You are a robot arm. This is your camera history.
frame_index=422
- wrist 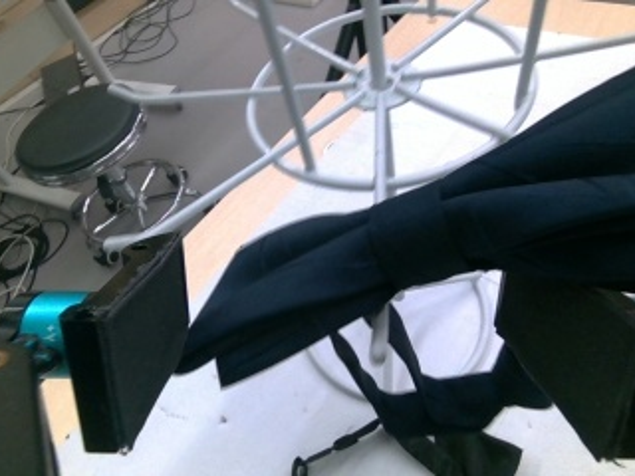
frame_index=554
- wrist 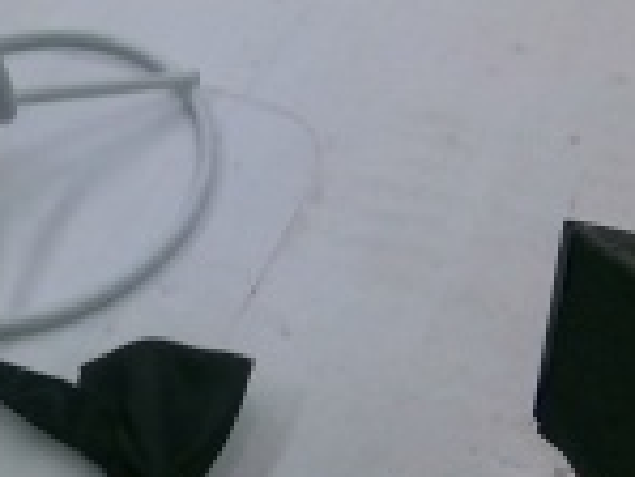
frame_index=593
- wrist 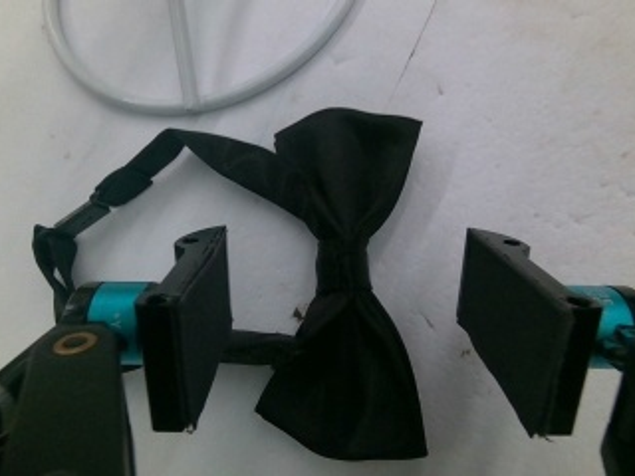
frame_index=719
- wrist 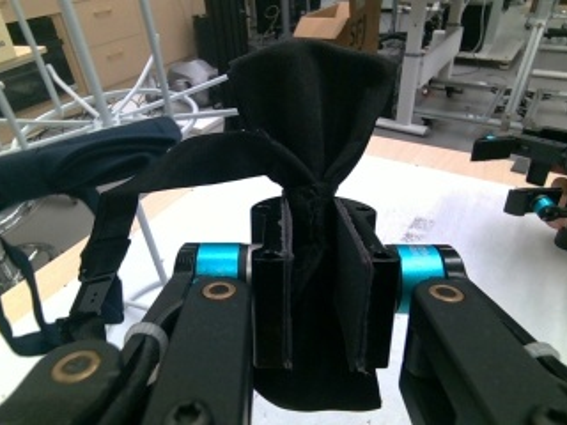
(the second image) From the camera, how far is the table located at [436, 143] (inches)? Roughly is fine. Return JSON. {"answer_in": 12}
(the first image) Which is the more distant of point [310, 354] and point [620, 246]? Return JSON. {"answer": "point [310, 354]"}
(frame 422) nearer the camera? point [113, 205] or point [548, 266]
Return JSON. {"answer": "point [548, 266]"}
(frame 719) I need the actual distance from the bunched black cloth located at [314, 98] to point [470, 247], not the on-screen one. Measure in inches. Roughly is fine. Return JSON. {"answer_in": 15}
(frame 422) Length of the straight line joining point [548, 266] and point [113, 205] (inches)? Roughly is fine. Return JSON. {"answer_in": 54}
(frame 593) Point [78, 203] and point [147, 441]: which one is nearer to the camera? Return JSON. {"answer": "point [147, 441]"}
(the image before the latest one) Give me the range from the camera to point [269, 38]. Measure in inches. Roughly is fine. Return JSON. {"answer_in": 6}
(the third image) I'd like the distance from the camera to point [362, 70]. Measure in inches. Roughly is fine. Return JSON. {"answer_in": 6}
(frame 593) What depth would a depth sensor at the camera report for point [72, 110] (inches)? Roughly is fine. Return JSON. {"answer_in": 7}
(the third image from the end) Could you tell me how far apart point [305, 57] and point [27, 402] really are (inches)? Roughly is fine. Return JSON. {"answer_in": 6}
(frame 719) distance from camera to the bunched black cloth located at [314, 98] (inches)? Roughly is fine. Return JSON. {"answer_in": 3}
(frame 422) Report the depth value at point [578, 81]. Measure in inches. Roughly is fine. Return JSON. {"answer_in": 17}
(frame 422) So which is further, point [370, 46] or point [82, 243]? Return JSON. {"answer": "point [82, 243]"}
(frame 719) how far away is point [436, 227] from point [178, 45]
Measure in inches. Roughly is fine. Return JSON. {"answer_in": 120}
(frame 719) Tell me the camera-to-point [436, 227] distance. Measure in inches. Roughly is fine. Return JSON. {"answer_in": 17}
